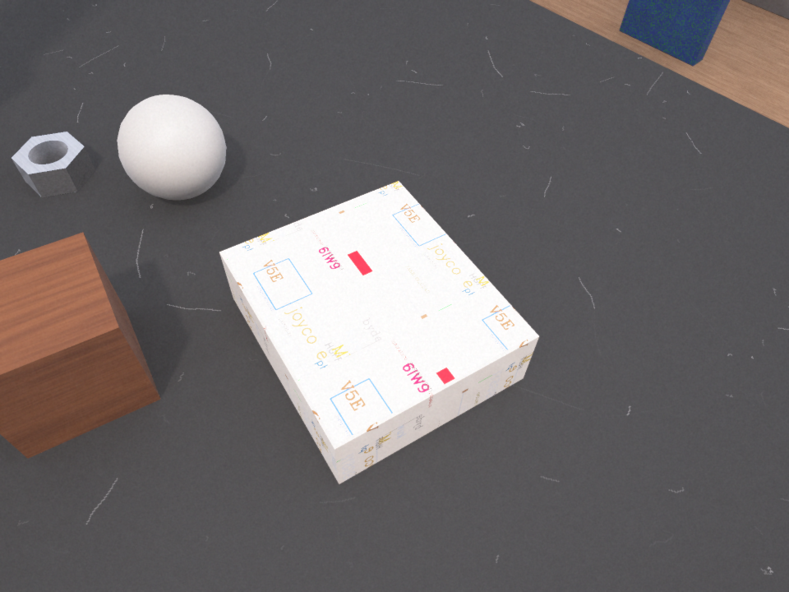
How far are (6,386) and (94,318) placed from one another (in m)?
0.028

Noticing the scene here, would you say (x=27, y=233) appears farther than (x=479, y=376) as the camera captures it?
Yes

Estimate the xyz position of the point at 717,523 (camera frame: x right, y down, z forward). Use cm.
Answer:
(9.9, 7.0, 18.5)

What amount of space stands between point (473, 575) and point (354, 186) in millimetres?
169

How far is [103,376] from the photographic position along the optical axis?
0.602 feet

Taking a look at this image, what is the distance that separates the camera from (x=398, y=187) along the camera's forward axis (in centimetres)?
23.3

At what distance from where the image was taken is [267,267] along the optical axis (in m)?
0.207

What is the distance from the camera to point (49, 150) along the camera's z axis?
270 mm

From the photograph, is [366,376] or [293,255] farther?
[293,255]

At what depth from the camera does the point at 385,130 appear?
30.0cm

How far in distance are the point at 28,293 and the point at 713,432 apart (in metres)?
0.222

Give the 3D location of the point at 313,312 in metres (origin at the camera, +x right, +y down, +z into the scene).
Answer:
(-0.026, 0.005, 0.196)

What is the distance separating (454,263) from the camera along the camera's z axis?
210 millimetres

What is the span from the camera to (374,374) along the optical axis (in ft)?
0.597

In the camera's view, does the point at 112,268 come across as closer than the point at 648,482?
No

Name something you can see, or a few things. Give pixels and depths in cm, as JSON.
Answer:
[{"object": "ball", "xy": [172, 147], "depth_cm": 23.4}, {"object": "box", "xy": [376, 325], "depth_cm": 19.3}]

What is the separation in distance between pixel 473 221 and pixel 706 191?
111mm

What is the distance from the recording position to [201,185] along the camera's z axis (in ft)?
0.820
